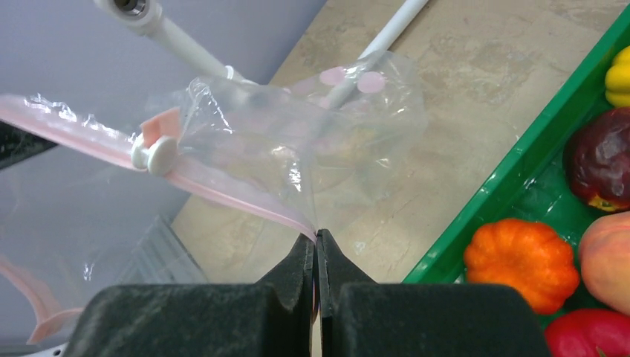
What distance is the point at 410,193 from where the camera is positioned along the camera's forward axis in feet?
1.267

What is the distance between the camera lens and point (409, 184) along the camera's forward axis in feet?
1.285

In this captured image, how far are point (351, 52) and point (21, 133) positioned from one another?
1.502 ft

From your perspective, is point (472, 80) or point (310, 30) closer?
point (472, 80)

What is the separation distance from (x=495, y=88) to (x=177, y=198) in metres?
0.565

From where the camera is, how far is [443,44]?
440mm

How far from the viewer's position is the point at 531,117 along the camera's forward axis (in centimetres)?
34.8

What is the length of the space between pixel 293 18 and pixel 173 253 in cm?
47.7

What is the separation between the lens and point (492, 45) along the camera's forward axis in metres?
0.403

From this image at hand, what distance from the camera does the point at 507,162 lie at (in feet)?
0.934

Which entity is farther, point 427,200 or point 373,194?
point 373,194

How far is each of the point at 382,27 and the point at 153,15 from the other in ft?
1.188

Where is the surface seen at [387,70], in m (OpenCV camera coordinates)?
(0.095, -0.160, 0.459)

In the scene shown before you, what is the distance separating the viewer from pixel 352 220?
1.349ft

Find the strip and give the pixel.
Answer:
(223, 190)

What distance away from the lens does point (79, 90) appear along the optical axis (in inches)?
17.34

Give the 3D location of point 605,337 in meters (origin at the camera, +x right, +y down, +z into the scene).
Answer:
(0.189, 0.102, 0.212)

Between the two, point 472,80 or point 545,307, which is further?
point 472,80
